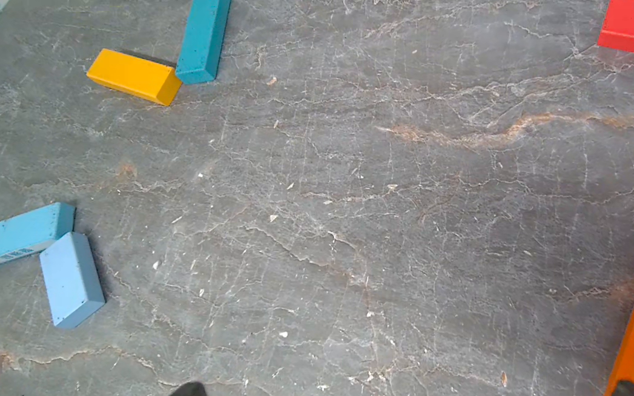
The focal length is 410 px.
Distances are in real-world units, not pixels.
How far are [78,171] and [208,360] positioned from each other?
0.211m

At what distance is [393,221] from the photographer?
266 mm

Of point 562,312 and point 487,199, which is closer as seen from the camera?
point 562,312

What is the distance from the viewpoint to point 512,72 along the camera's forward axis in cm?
26.3

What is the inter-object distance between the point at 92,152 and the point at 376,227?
0.892 ft

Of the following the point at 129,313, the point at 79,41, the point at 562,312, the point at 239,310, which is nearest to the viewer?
the point at 562,312

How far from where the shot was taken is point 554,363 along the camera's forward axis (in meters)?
0.200

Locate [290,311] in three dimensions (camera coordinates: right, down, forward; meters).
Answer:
(-0.014, 0.068, 0.277)

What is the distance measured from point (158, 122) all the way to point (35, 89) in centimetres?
16.8

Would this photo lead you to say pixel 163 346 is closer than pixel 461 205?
No

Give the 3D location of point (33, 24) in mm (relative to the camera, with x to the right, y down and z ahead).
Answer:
(-297, -177, 517)

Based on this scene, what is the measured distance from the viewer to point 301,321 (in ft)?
0.891

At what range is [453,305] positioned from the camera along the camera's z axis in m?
0.233

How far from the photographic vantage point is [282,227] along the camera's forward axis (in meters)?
0.300

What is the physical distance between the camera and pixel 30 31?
51.3 cm

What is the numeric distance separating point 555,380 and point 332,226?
0.529 ft

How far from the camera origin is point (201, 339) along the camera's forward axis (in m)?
0.299

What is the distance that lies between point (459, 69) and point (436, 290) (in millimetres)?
150

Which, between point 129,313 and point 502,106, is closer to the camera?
point 502,106

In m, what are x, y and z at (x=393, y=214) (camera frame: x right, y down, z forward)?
(0.053, 0.010, 0.268)

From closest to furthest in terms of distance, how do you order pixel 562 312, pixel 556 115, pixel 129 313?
pixel 562 312 → pixel 556 115 → pixel 129 313

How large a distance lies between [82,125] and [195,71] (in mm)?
127

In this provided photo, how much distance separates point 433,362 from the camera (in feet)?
0.751
